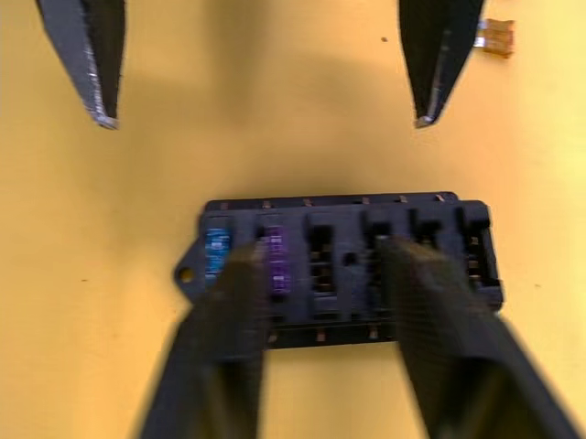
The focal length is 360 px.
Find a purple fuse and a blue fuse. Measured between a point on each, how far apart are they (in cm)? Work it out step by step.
Purple fuse: at (277, 251), depth: about 10.3 cm
Blue fuse: at (216, 237), depth: about 10.2 cm
Offset across the image: about 1.8 cm
Depth offset = 10.3 - 10.2 = 0.1 cm
Total distance = sqrt(offset across the image^2 + depth offset^2) = sqrt(1.8^2 + 0.1^2) = 1.8 cm
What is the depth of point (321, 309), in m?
0.100
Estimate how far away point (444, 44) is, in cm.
7.9
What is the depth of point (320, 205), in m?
0.109
